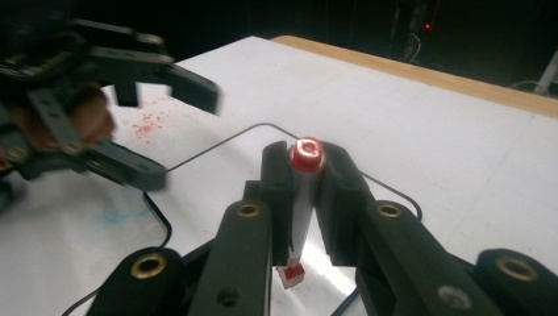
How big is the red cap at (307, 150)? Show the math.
Real size ≈ 1.1 cm
Opposite edges: (307, 137), (307, 171)
Size in the image = 171 - 137 = 34 px
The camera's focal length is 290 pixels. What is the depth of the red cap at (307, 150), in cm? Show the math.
Distance = focal length · real size / size in the image = 290 · 1.1 / 34 = 9.4 cm
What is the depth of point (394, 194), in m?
0.24
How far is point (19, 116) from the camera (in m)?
0.17
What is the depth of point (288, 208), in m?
0.08
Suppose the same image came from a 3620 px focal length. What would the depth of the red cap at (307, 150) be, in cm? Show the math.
Distance = focal length · real size / size in the image = 3620 · 1.1 / 34 = 117.1 cm
